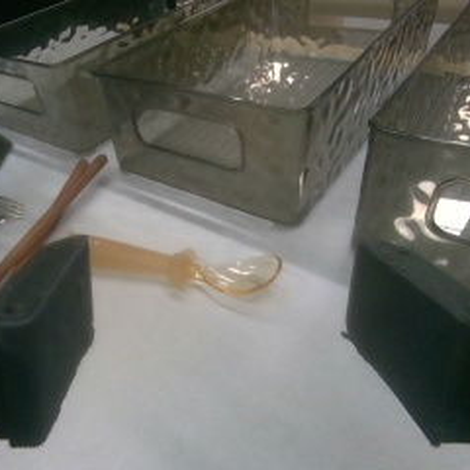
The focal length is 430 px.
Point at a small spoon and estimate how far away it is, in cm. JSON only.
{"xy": [241, 279], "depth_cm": 23.2}
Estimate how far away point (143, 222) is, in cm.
27.9
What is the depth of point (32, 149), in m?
0.37
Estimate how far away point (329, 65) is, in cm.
42.3
